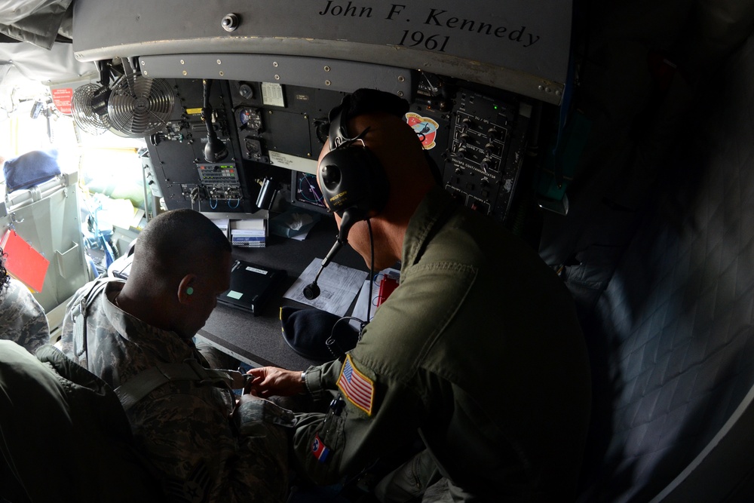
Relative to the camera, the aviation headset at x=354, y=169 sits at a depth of 63.7 centimetres.
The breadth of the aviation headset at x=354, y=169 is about 15.6 centimetres.
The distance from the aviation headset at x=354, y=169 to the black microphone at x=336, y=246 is 15.5 centimetres.
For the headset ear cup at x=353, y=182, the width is 8.8 centimetres.
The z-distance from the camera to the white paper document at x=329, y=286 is 101.6 centimetres.
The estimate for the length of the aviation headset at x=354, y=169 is 28.0 centimetres.
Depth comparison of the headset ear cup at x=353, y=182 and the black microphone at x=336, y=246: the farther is the black microphone.
